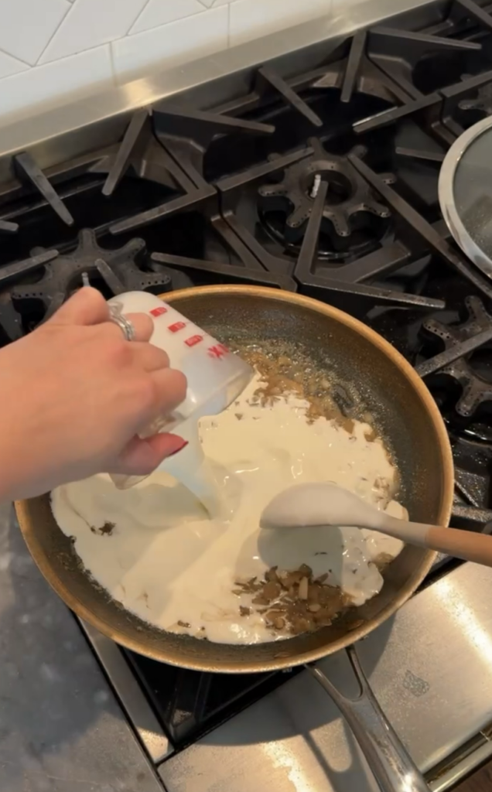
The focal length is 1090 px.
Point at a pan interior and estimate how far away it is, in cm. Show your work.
Position in the image: (357, 399)
Edges: (128, 646), (391, 358)
Size in the image = √((391 - 128)² + (646 - 358)²) = 390 px
True size ≈ 29.2 cm
Depth = focal length · true size / size in the image = 1090 · 29.2 / 390 = 81.6 cm
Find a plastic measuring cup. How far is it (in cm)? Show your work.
Position in the image: (189, 360)
Edges: (153, 295), (202, 415)
Size in the image = √((202 - 153)² + (415 - 295)²) = 130 px
True size ≈ 8.6 cm
Depth = focal length · true size / size in the image = 1090 · 8.6 / 130 = 72.1 cm
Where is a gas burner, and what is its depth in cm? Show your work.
Position in the image: (96, 269)
Edges: (11, 288), (170, 271)
Size in the image = √((170 - 11)² + (288 - 271)²) = 160 px
True size ≈ 12.6 cm
Depth = focal length · true size / size in the image = 1090 · 12.6 / 160 = 85.8 cm
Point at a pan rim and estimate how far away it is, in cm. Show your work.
Position in the image: (347, 636)
Edges: (134, 650), (407, 361)
Size in the image = √((407 - 134)² + (650 - 361)²) = 398 px
True size ≈ 26.9 cm
Depth = focal length · true size / size in the image = 1090 · 26.9 / 398 = 73.7 cm
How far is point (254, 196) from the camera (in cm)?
95.0
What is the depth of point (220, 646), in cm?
75.1
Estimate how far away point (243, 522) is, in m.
0.80
